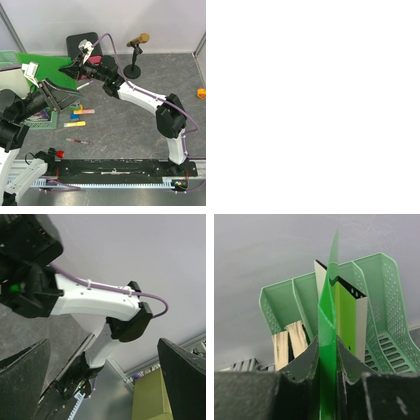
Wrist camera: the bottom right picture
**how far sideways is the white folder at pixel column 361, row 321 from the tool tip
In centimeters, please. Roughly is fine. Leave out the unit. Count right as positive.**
5

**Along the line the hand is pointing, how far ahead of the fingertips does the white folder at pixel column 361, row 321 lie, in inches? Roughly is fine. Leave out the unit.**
4

